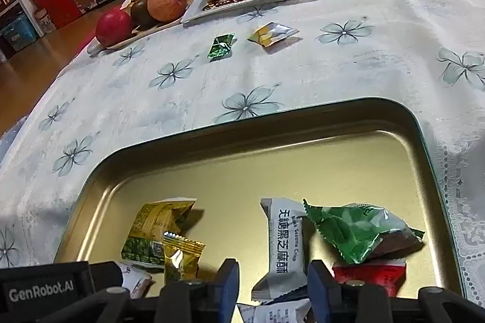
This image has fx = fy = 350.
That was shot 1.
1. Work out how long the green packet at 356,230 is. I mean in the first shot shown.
2.6 in
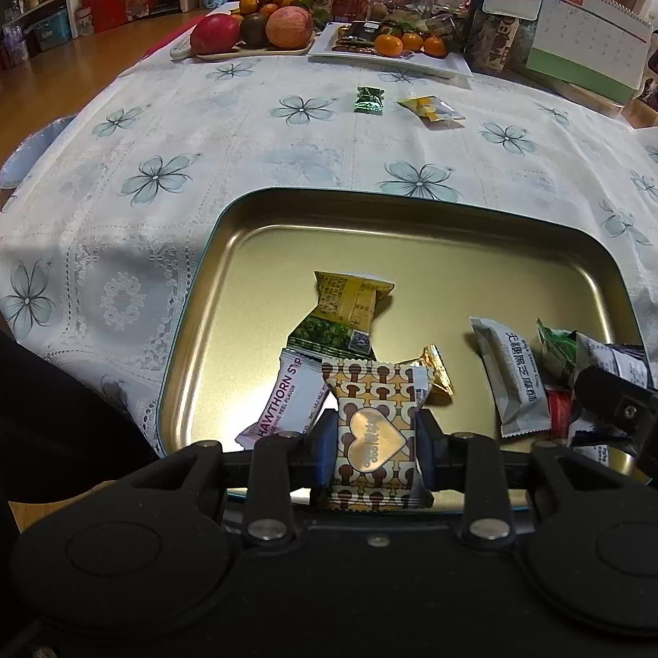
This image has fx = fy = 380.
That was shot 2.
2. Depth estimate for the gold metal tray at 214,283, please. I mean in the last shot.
9.3 in
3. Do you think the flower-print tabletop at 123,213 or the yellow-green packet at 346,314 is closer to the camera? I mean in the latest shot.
the yellow-green packet
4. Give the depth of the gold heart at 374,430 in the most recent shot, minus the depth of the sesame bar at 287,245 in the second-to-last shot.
-3.4 in
